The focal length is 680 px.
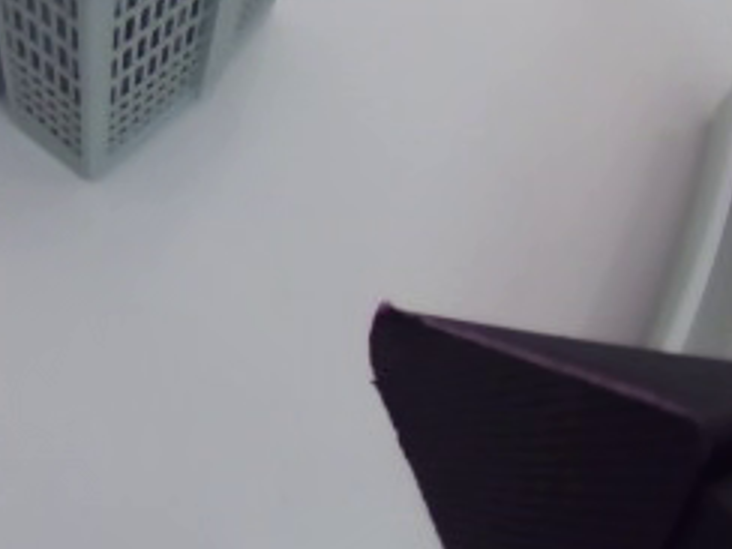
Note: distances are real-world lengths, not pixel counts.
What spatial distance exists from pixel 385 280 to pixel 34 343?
0.144m

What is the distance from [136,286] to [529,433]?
208mm

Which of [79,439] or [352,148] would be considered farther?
[352,148]

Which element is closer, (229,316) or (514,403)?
(514,403)

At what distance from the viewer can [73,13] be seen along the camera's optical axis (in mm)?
178

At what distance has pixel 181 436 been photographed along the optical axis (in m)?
0.238

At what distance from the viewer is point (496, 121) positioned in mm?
349

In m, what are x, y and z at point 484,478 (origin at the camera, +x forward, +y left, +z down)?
(0.082, -0.016, 0.025)

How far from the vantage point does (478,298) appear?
30.3 cm

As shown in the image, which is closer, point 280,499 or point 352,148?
point 280,499

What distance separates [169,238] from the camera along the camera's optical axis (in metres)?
0.265

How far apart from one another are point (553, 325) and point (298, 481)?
137 millimetres

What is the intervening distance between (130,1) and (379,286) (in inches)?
6.10

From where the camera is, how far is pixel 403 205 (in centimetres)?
30.8

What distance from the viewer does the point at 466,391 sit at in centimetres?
8.5

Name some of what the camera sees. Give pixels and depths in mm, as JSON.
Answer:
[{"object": "basket", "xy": [67, 4], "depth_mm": 175}]

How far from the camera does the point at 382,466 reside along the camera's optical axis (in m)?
0.259

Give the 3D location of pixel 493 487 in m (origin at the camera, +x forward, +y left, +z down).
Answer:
(0.080, -0.017, 0.026)
